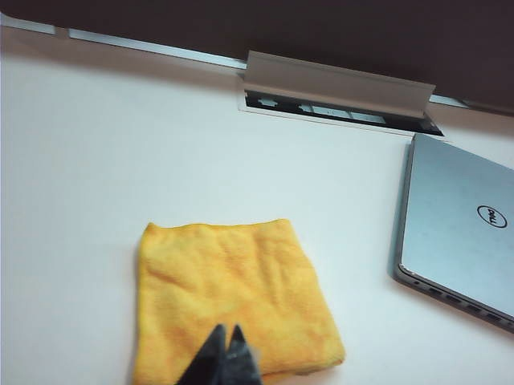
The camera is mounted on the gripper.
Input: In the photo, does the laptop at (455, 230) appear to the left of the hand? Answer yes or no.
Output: no
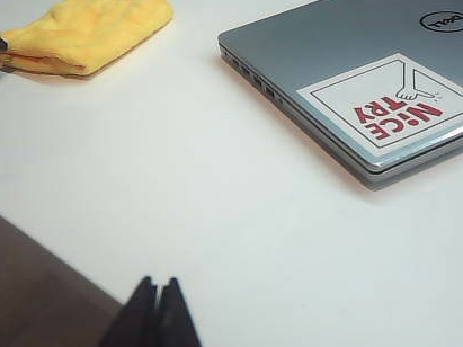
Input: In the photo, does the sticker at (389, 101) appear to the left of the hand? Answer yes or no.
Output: no
